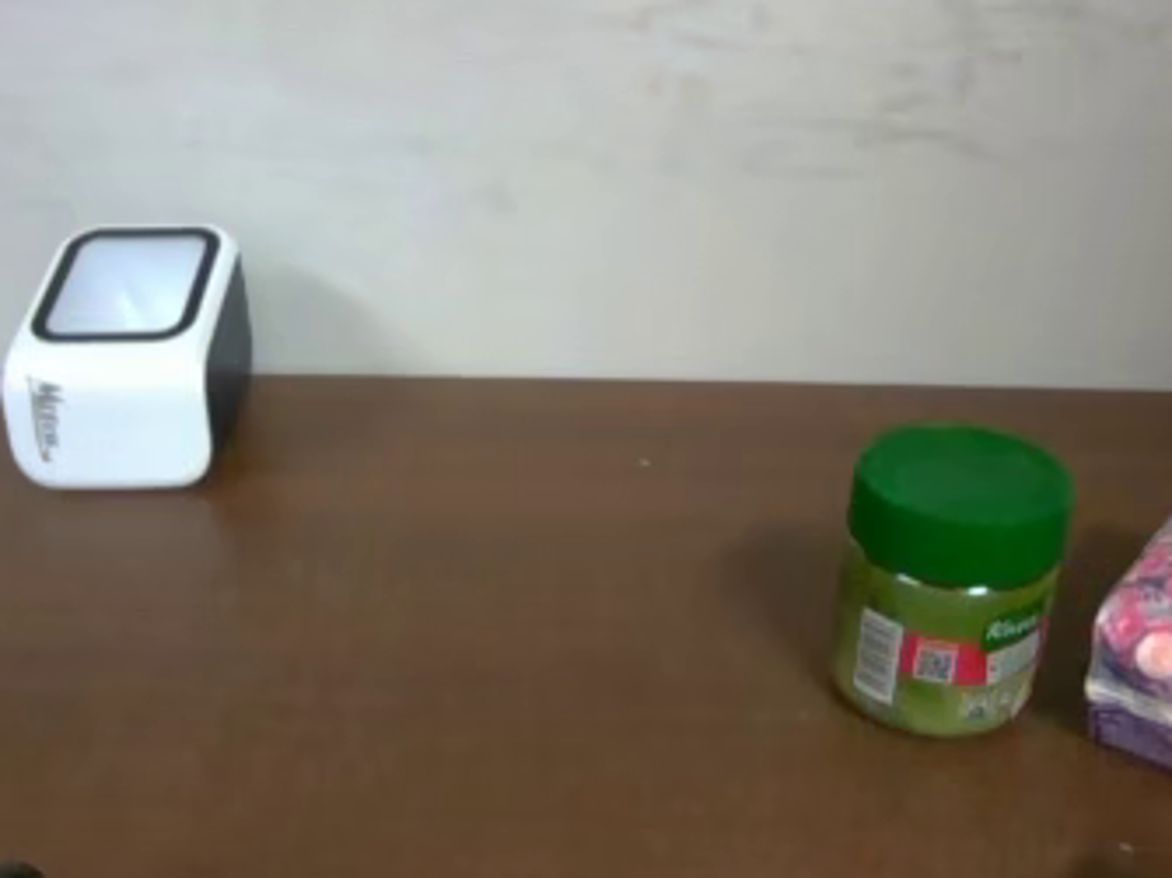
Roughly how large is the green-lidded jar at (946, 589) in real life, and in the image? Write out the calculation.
Actual size ≈ 9.8 cm
Opposite edges: (923, 733), (973, 429)
Size in pixels = √((973 − 923)² + (733 − 429)²) = 308 px
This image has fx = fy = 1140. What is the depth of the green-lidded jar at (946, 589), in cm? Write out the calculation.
Depth = focal length × actual size ÷ size in pixels = 1140 × 9.8 ÷ 308 = 36.3 cm
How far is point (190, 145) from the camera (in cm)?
57.9
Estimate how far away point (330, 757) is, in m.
0.359
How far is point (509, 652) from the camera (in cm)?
40.7
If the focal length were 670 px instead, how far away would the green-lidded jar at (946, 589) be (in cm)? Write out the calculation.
Depth = focal length × actual size ÷ size in pixels = 670 × 9.8 ÷ 308 = 21.3 cm
